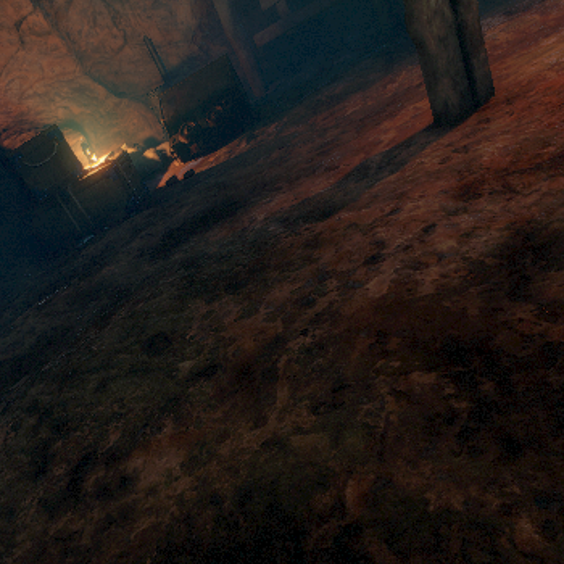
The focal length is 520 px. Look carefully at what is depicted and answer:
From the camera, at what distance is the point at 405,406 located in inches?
88.3

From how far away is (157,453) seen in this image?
8.61 ft

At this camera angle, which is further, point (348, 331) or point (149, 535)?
point (348, 331)

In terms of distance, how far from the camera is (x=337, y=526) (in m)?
1.86

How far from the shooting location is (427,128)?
5.44 m

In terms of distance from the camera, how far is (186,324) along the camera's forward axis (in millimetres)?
3637

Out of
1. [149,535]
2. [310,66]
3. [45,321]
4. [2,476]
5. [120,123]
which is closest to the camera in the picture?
[149,535]

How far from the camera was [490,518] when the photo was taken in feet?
5.52

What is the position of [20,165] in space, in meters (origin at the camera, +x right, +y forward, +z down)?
(-4.29, 8.22, -1.88)

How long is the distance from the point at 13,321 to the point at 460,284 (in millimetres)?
5707

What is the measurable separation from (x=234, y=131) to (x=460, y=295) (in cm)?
775

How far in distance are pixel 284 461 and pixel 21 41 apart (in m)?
12.0

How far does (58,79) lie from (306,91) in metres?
6.13

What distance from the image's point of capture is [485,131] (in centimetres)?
468

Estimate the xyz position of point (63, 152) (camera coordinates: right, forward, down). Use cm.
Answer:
(-369, 860, -214)

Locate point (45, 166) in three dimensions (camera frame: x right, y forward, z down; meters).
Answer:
(-3.96, 8.47, -1.90)

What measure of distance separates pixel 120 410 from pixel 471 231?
239 cm

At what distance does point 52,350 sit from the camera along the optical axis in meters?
4.89

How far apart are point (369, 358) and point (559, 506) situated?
109 cm

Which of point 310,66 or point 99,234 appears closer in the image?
point 99,234

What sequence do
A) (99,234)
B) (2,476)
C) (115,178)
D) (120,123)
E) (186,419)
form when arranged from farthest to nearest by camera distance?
(120,123) > (115,178) > (99,234) > (2,476) > (186,419)

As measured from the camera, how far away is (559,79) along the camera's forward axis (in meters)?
4.85

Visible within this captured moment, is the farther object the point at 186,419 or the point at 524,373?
the point at 186,419
